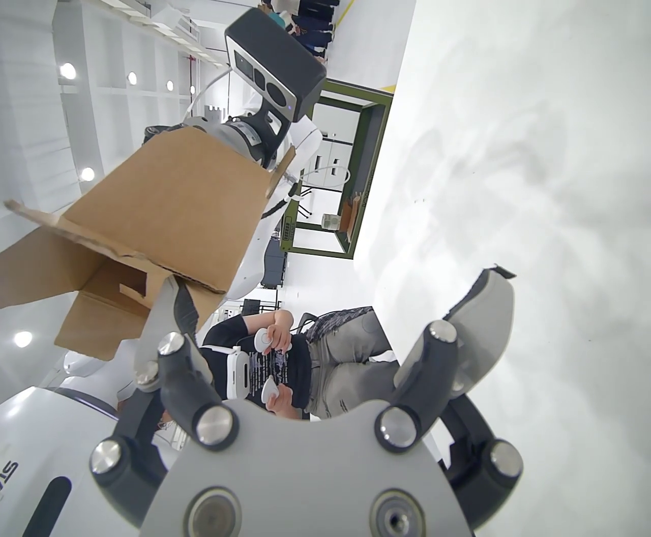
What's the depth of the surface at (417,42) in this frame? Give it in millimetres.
385 mm
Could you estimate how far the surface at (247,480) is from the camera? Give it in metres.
0.049 m
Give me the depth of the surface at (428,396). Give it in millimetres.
62 mm
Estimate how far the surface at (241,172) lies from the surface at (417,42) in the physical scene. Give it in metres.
0.444 m
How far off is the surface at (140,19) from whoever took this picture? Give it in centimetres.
384.5 cm
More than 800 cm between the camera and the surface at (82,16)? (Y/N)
N
